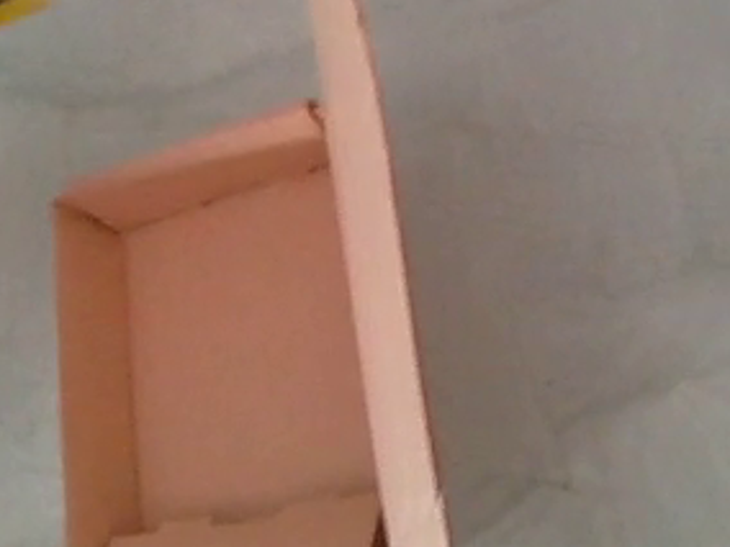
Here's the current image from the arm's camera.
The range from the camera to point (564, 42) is 35 cm.
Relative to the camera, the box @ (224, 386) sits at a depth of 36 cm.
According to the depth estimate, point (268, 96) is 39 cm from the camera.
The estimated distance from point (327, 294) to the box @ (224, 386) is 5 cm.
